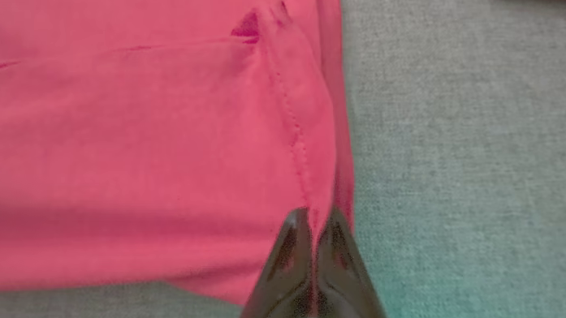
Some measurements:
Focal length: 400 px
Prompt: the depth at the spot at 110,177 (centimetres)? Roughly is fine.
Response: 12 cm

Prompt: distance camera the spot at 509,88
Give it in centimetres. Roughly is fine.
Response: 13 cm

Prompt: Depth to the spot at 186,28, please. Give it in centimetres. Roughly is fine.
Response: 14 cm

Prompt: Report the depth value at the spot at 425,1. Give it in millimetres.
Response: 147 mm

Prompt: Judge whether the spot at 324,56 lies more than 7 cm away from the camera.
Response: yes

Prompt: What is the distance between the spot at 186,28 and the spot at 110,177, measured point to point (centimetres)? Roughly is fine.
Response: 6 cm

